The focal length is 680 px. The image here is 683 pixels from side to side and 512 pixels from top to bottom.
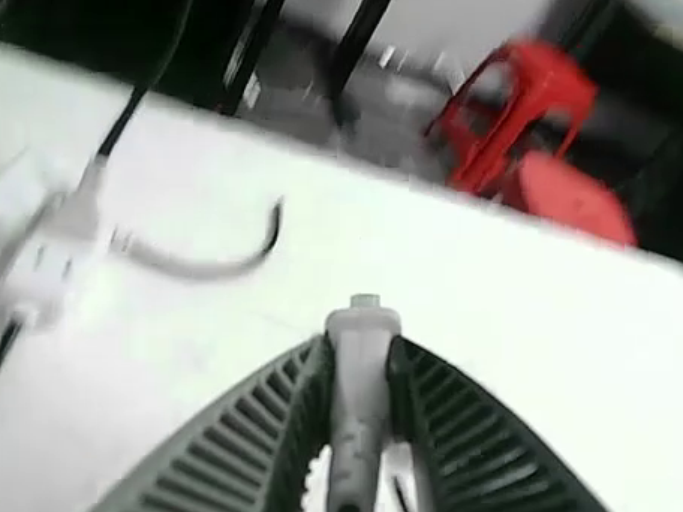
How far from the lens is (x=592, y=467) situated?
0.375 m

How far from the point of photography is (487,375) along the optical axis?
382 mm

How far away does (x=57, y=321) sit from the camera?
28.5cm

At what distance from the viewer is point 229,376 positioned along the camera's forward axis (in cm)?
30.6

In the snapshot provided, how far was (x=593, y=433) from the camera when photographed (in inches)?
15.38

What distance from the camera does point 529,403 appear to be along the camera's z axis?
1.257 feet

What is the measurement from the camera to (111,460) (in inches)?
10.27

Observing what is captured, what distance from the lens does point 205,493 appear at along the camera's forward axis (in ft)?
0.299

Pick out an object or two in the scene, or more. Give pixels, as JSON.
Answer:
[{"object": "white plug", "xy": [360, 382]}]
